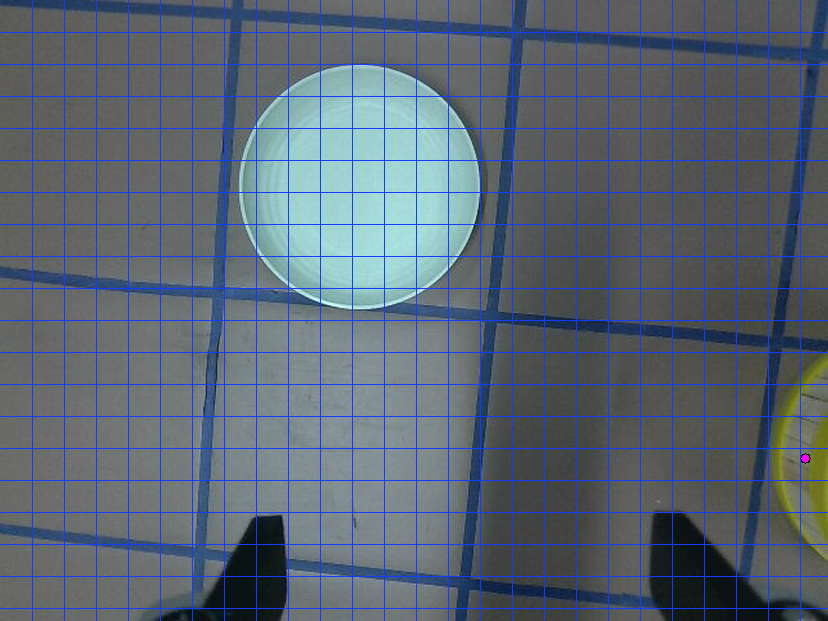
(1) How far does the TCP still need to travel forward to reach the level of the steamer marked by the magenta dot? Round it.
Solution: ~30 cm.
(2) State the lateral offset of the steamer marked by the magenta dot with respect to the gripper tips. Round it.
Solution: Right 29 cm.
